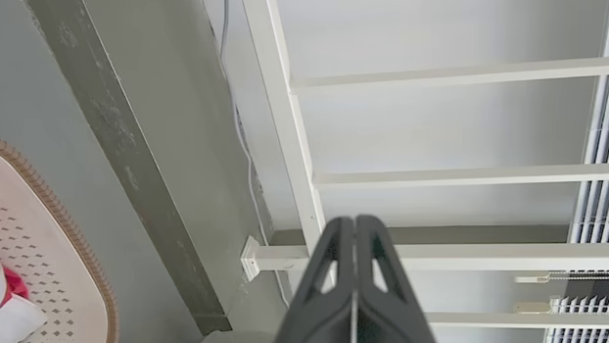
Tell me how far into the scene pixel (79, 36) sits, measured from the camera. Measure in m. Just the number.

0.632

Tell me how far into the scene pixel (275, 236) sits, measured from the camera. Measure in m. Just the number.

1.237

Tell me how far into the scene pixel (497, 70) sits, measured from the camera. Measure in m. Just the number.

0.690

